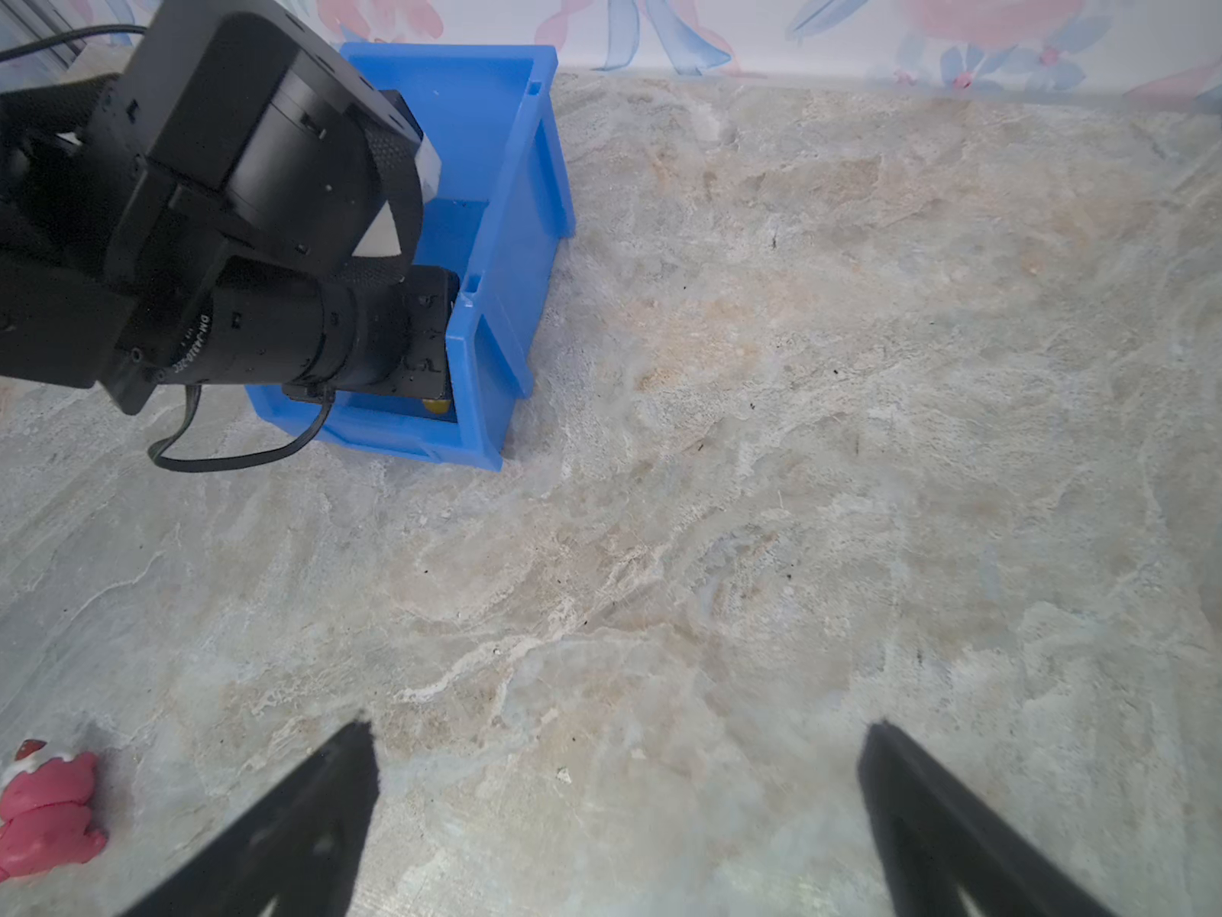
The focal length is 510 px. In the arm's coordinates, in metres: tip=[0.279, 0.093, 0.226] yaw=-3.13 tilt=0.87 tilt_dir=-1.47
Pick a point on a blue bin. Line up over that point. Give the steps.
Blue bin: at (477, 93)
Spot straight below the gripper: (661, 707)
Gap right in the picture ≈ -0.109 m
Gap up in the picture ≈ 0.355 m
Picture right, in the arm's axes = (cos(yaw), sin(yaw)) = (cos(-3.13), sin(-3.13)) = (-1.000, -0.012)
Picture up, in the arm's axes = (-sin(yaw), cos(yaw)) = (0.012, -1.000)
Move = gap right × picture right + gap up × picture up = -0.109 × (-1.000, -0.012) + 0.355 × (0.012, -1.000) = (0.113, -0.354) m
Goal = tip + move = (0.279, 0.093) + (0.113, -0.354) = (0.392, -0.261) m
Length of the move = √(0.113² + (-0.354)²) = 0.372 m
Lined up already (within 0.02 m)? 0.372 ≥ 0.02, so no
